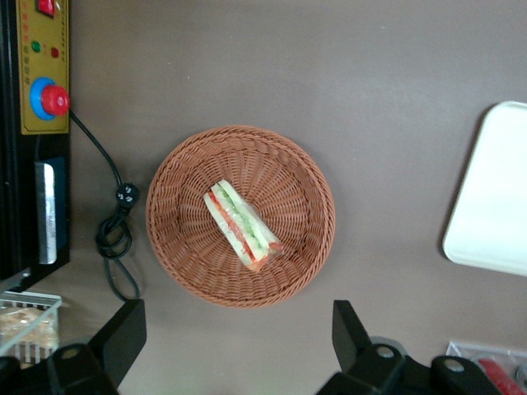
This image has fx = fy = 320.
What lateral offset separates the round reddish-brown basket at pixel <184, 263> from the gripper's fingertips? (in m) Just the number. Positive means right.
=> -0.121
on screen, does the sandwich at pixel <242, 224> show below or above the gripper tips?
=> Above.
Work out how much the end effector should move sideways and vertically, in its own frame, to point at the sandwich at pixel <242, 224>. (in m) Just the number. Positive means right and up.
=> [-0.019, -0.026]
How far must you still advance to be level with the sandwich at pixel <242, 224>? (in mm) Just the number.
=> 284
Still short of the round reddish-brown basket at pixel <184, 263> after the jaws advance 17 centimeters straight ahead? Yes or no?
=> Yes.
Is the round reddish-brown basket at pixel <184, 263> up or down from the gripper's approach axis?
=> down
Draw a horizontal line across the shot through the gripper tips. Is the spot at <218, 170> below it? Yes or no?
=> No.
